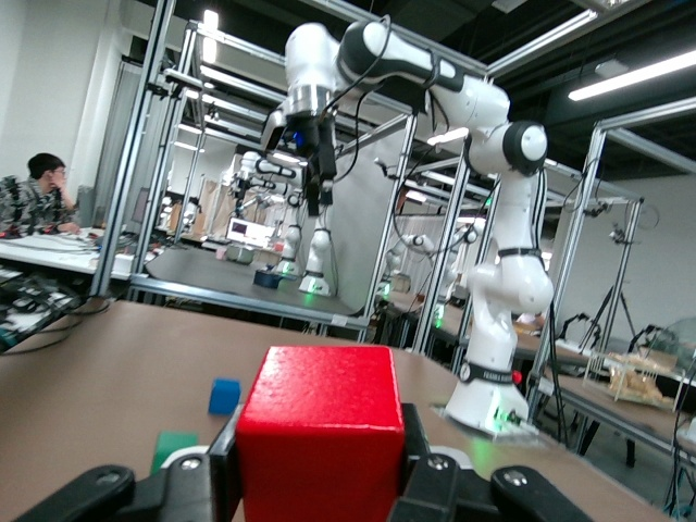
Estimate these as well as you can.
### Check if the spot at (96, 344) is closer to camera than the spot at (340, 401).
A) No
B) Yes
A

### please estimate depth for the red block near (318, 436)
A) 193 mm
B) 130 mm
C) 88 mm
B

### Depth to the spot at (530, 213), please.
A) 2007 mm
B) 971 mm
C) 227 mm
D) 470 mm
B

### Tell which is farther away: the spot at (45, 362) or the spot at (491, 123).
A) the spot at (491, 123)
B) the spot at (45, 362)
A

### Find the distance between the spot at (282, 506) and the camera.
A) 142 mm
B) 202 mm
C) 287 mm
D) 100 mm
A

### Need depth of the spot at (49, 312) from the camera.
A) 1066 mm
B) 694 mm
A

